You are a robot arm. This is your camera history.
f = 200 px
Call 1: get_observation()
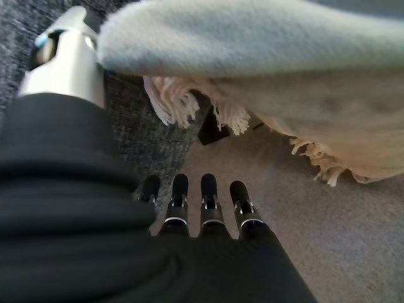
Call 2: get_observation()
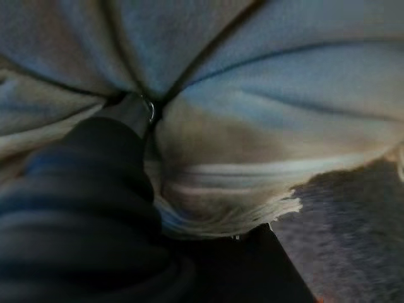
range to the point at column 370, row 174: 18.2 cm
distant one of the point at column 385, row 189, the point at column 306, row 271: the point at column 306, row 271
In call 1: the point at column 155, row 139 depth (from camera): 18.0 cm
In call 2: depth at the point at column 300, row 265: 24.0 cm
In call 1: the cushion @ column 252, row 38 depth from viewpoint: 5.6 cm
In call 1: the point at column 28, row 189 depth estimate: 4.1 cm
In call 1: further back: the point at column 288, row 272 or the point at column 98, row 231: the point at column 288, row 272
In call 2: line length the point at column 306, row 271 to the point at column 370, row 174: 14.1 cm
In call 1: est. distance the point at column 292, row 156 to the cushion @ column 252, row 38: 40.3 cm
